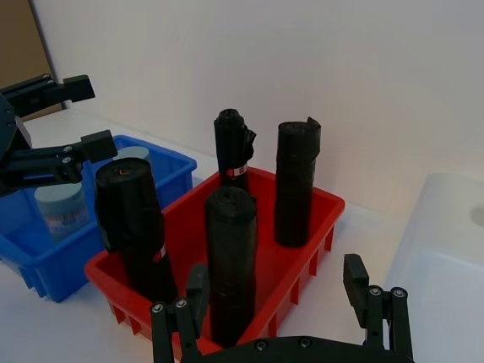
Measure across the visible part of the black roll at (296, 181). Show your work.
True span ≈ 4.2 cm
Endpoints: (276, 180), (313, 182)
Span in the image = √((313 - 276)² + (182 - 180)²) = 37 px
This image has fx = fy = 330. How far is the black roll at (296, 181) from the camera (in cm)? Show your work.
Depth = focal length · true span / span in the image = 330 · 4.2 / 37 = 37.5 cm
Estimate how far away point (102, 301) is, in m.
0.358
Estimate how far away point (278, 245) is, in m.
0.434
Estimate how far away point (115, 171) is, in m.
0.284
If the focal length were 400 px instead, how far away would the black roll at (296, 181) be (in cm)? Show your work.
Depth = focal length · true span / span in the image = 400 · 4.2 / 37 = 45.4 cm
